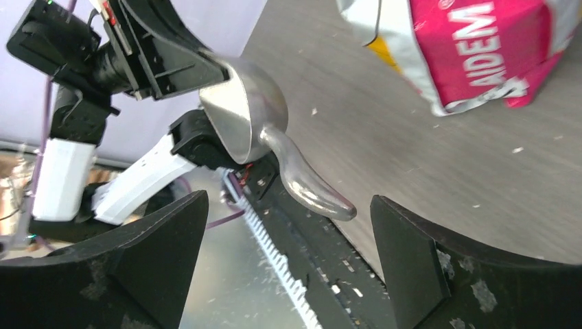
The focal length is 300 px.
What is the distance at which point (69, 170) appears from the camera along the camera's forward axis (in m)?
0.411

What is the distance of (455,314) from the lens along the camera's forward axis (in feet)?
0.240

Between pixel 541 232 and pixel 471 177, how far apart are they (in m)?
0.071

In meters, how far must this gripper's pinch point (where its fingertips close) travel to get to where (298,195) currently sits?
0.022

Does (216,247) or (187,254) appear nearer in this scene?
(187,254)

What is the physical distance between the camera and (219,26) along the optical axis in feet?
2.348

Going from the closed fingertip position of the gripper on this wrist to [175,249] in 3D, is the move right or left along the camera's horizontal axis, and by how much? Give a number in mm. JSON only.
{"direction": "left", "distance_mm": 41}

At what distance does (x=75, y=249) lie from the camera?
0.257ft

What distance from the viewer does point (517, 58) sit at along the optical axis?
213 mm

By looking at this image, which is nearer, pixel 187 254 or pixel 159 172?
pixel 187 254

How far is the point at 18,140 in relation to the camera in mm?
634

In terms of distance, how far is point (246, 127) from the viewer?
0.710 feet

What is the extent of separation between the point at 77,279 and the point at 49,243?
1.679ft

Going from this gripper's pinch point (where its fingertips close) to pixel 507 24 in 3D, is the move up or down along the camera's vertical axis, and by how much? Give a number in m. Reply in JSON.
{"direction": "up", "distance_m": 0.105}

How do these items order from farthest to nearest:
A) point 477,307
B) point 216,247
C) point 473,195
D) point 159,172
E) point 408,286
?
point 216,247
point 159,172
point 473,195
point 408,286
point 477,307

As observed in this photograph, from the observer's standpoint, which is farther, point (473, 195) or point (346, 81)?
point (346, 81)

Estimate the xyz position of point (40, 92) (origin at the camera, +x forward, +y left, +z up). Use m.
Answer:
(0.610, 0.525, 0.152)

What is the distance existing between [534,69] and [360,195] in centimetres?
21.7

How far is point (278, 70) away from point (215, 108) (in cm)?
31.6

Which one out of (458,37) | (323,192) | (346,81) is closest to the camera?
(323,192)

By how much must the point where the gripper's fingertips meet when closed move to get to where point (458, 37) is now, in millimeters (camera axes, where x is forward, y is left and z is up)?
(50, -116, 104)

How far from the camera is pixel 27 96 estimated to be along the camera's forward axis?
60.4 cm

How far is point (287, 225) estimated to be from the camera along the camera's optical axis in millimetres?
469

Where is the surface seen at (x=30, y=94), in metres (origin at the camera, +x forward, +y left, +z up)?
(0.605, 0.540, 0.147)

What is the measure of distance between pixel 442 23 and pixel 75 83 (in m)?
0.387

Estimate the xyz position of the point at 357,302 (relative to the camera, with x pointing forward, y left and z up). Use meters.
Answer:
(0.356, -0.078, -0.166)

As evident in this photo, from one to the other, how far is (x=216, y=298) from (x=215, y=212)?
0.173 meters
